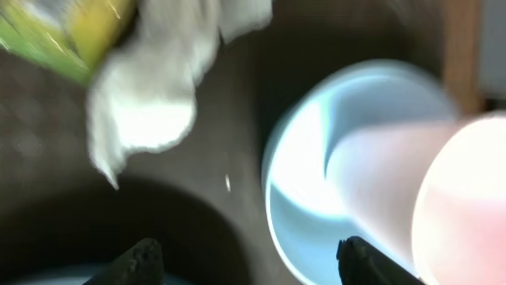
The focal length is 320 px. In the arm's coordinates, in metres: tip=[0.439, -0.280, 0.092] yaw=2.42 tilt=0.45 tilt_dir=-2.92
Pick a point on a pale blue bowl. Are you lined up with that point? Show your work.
Pale blue bowl: at (311, 160)
Going straight down, the gripper lands at: (201, 182)
Offset right in the image ≈ 0.065 m
Offset up in the image ≈ 0.013 m
Image right, in the arm's axes = (cos(yaw), sin(yaw)) = (cos(2.42), sin(2.42)) = (-0.751, 0.661)
Image up, in the arm's axes = (-sin(yaw), cos(yaw)) = (-0.661, -0.751)
Move = offset right × image right + offset up × image up = 0.065 × (-0.751, 0.661) + 0.013 × (-0.661, -0.751) = (-0.057, 0.033) m
Target = tip + move = (0.439, -0.280) + (-0.057, 0.033) = (0.382, -0.247) m
Distance to move = √((-0.057)² + 0.033²) = 0.066 m
Lined up (within 0.02 m)? 0.066 ≥ 0.02, so no
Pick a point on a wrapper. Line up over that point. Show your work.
Wrapper: at (69, 12)
Going straight down, the gripper lands at: (201, 182)
Offset right in the image ≈ -0.061 m
Offset up in the image ≈ 0.083 m
Image right, in the arm's axes = (cos(yaw), sin(yaw)) = (cos(2.42), sin(2.42)) = (-0.751, 0.661)
Image up, in the arm's axes = (-sin(yaw), cos(yaw)) = (-0.661, -0.751)
Move = offset right × image right + offset up × image up = -0.061 × (-0.751, 0.661) + 0.083 × (-0.661, -0.751) = (-0.009, -0.103) m
Target = tip + move = (0.439, -0.280) + (-0.009, -0.103) = (0.430, -0.383) m
Distance to move = √((-0.009)² + (-0.103)²) = 0.103 m
Lined up already (within 0.02 m)? 0.103 ≥ 0.02, so no
